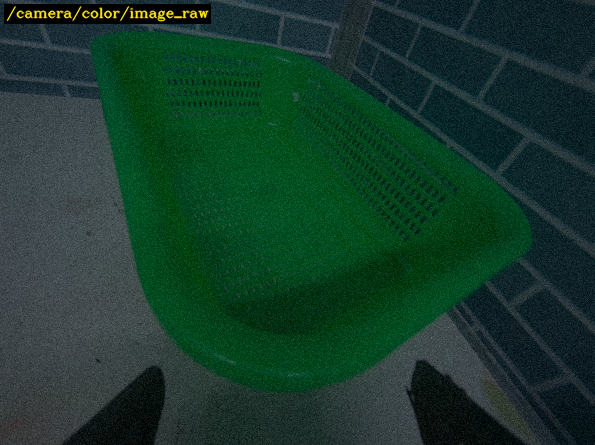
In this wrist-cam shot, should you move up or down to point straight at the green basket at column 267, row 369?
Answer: up
